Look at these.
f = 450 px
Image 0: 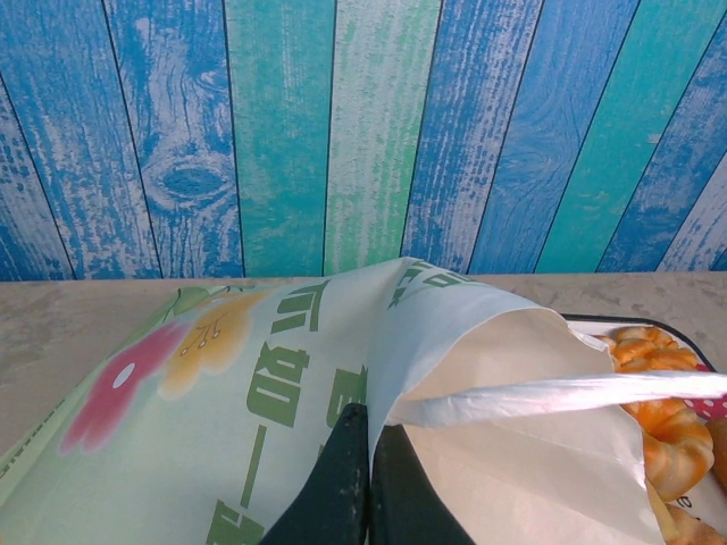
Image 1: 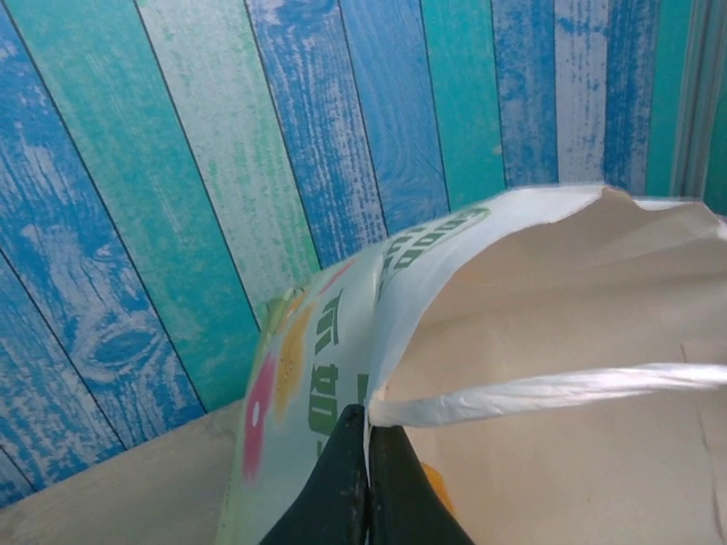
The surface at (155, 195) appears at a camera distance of 443 mm.
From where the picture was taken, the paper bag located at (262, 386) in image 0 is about 138 mm away.
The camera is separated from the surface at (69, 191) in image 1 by 411 mm.
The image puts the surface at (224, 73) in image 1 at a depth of 432 mm.
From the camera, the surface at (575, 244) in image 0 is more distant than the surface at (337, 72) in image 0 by 164 mm.
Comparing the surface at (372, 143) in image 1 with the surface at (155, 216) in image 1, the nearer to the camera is the surface at (155, 216) in image 1.
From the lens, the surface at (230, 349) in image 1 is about 528 mm away.
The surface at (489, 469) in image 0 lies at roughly 126 mm from the camera.
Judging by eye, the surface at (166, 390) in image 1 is 512 mm from the camera.
